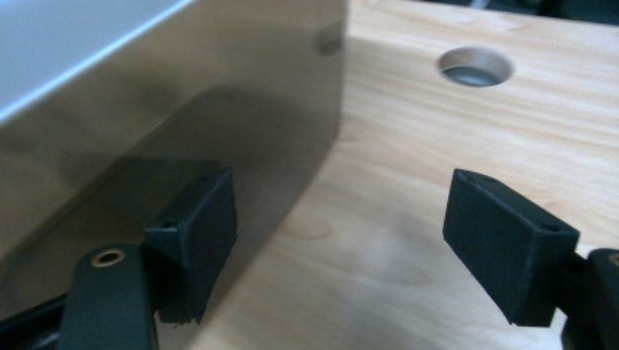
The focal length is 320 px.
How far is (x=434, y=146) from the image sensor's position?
18.6 cm

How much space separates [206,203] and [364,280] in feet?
0.299

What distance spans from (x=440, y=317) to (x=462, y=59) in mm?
195

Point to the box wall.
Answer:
(145, 110)

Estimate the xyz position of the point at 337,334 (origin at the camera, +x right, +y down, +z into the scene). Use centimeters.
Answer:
(1.2, 6.6, 13.0)

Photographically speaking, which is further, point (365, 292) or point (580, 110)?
point (580, 110)

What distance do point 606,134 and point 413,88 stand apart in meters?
0.110

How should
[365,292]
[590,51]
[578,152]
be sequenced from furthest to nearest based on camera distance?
[590,51] > [578,152] > [365,292]

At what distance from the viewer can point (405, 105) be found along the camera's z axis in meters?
0.211

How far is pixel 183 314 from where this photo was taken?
0.232 ft

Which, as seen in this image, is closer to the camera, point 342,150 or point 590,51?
point 342,150

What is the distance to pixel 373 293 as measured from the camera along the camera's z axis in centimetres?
13.8

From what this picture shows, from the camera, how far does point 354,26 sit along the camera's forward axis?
28.2 cm

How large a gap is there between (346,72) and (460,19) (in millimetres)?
117

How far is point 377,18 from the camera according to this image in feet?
0.942

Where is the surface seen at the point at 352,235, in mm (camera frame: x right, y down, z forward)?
(21, 30, 157)

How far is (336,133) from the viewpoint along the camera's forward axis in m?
0.197

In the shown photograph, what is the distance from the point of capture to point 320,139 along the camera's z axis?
0.181 m
